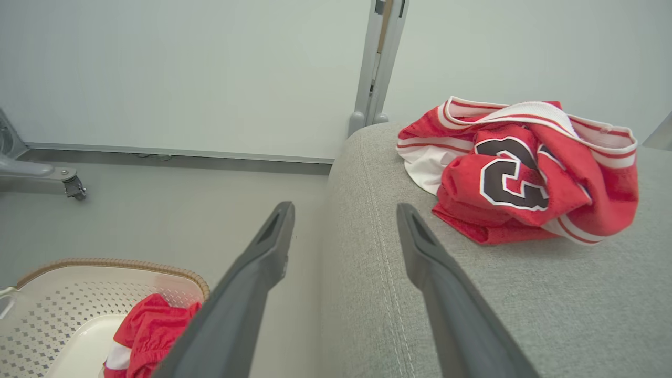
Find the distance between point x=71, y=72 and point x=232, y=87. Measure in centimetres.
Answer:
38.2 centimetres
From the camera, how far is point x=134, y=20? Measure in centimetres.
Answer:
53.2 centimetres
Any jersey in view? Write 1 for yes and 0 for no.
Answer:
1
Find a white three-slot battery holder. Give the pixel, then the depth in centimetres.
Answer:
not visible
